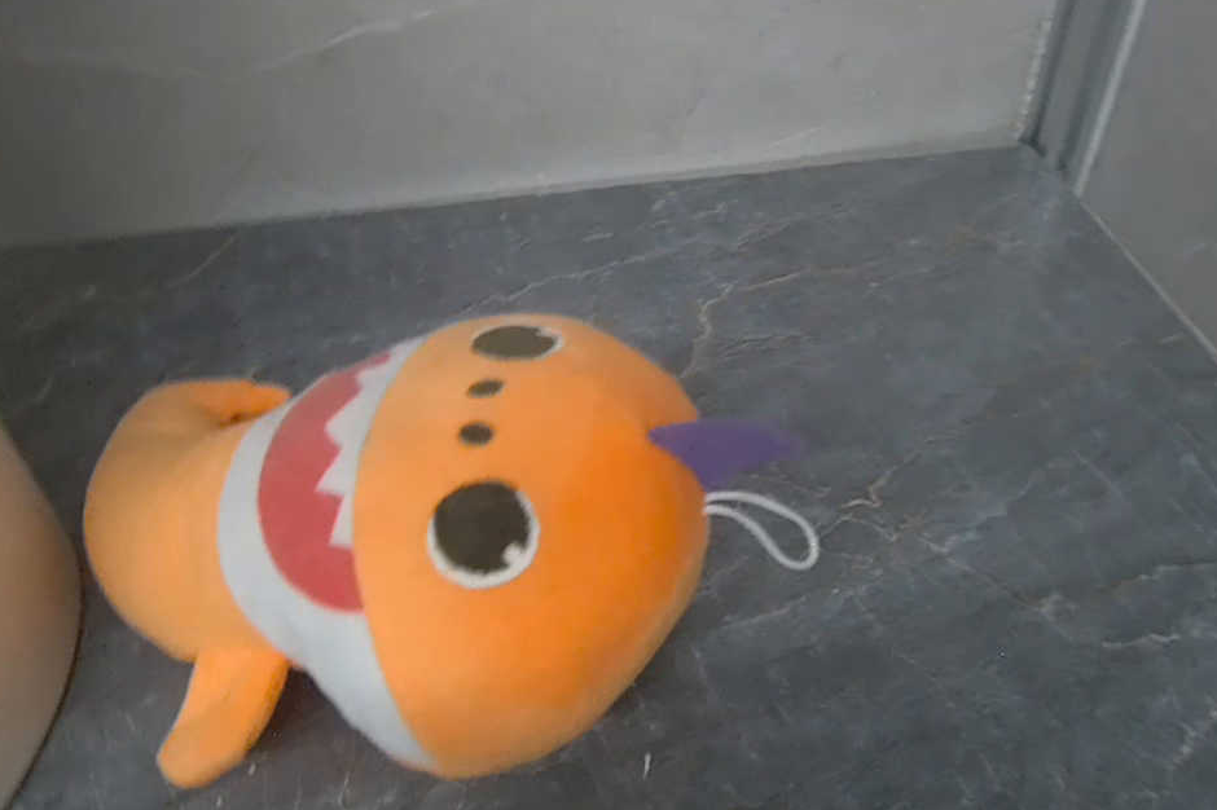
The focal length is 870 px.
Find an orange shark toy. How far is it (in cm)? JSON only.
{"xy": [435, 529], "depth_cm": 19.3}
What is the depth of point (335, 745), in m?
0.254
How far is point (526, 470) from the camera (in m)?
0.198
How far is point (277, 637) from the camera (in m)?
0.217
